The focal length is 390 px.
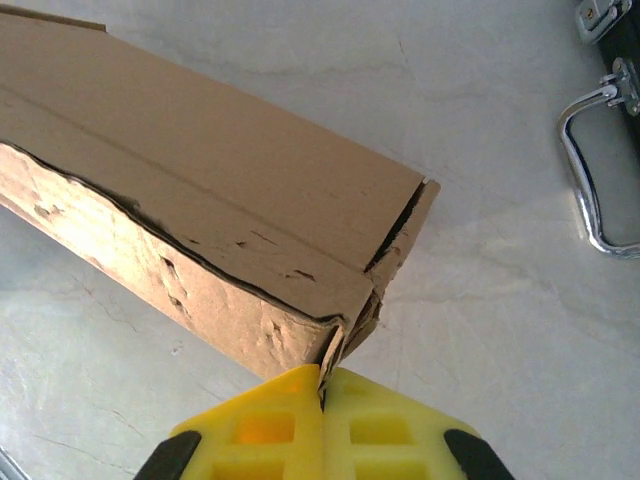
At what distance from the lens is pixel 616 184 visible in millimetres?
251

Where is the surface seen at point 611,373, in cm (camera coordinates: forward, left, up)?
(24.7, -18.8, -8.4)

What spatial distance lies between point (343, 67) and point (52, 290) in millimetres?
296

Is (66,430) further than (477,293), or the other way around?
(66,430)

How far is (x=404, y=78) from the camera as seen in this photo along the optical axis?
0.926ft

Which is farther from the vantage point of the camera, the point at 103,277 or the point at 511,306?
the point at 103,277

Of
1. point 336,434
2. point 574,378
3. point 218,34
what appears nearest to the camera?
point 336,434

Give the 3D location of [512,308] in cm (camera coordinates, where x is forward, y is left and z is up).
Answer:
(26.0, -13.1, -4.5)

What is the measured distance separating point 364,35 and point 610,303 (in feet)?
0.82

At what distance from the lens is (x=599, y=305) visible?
0.823ft

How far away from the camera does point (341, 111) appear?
0.948 ft

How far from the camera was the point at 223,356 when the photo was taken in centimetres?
29.4

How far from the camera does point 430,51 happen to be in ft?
0.92

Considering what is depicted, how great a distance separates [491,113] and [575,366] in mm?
176

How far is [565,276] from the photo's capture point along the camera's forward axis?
0.26 meters

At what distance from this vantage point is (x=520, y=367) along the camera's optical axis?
25.7 cm

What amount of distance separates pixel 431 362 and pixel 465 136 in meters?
0.16
